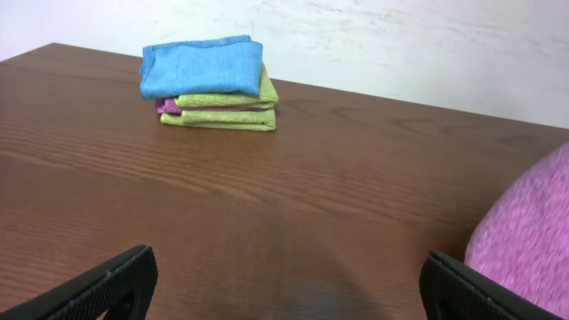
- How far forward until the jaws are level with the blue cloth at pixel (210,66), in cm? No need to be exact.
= 35
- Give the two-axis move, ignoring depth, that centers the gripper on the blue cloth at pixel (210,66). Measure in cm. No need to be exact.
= left: 11 and up: 1
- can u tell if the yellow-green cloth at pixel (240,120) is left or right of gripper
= left
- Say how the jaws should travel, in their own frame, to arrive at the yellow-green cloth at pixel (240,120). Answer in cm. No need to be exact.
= left: 7, down: 6 and forward: 34
